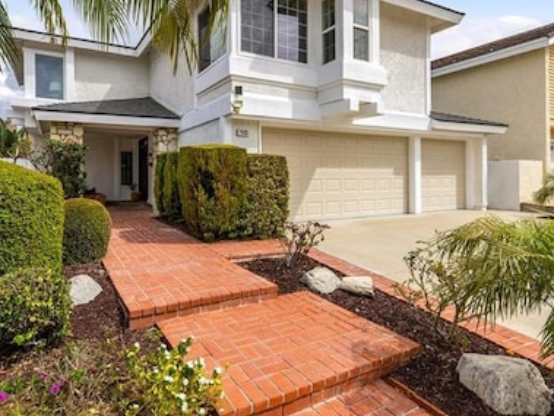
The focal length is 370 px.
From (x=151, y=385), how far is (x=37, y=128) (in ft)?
42.4

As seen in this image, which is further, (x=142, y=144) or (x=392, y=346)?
(x=142, y=144)

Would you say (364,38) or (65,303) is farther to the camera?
(364,38)

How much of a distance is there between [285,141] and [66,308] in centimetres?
773

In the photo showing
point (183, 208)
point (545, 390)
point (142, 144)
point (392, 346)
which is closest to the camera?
point (545, 390)

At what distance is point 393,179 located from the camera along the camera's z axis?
12526 mm

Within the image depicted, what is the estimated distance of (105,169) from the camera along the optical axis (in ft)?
51.1

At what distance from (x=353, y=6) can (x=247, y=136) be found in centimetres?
446

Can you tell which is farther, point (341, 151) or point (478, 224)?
point (341, 151)

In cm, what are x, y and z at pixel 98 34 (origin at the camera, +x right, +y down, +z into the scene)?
(-221, -215, 427)

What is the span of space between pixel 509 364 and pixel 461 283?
727mm

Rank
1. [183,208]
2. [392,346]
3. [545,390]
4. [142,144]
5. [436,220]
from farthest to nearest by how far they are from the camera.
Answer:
1. [142,144]
2. [436,220]
3. [183,208]
4. [392,346]
5. [545,390]

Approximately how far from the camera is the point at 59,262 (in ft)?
15.5

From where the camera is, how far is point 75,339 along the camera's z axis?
3.75 meters

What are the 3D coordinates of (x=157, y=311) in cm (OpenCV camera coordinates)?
(-138, 115, 425)

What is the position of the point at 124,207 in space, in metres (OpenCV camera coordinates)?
(-5.65, -0.07, 13.40)

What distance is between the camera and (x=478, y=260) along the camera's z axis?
3176 millimetres

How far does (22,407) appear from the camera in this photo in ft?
8.87

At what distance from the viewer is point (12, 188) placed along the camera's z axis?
167 inches

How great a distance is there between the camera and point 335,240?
8642mm

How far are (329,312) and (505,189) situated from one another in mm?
12996

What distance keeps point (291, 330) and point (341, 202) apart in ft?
24.9

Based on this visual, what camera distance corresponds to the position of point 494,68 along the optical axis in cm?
1626
